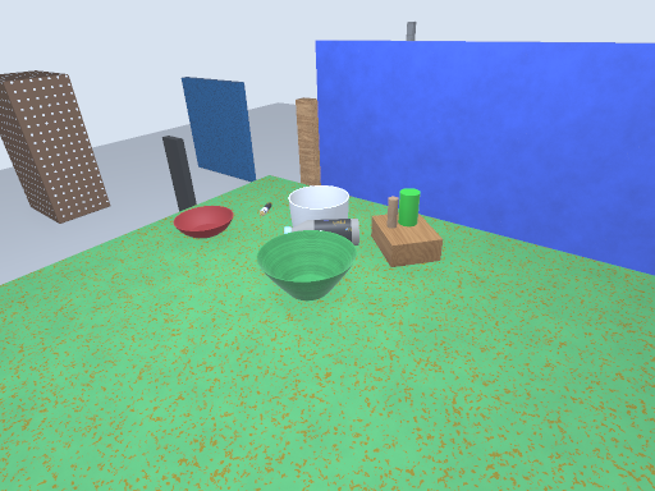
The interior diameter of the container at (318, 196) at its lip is 13.0 cm.
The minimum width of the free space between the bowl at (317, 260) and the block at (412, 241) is 8.3 cm.
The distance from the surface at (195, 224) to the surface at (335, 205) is 33.1 cm.
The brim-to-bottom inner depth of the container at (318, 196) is 6.2 cm.
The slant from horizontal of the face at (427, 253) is 90 deg.
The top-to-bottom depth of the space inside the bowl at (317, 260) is 6.8 cm.
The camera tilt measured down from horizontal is 30 deg.
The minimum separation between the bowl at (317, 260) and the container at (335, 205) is 10.4 cm.
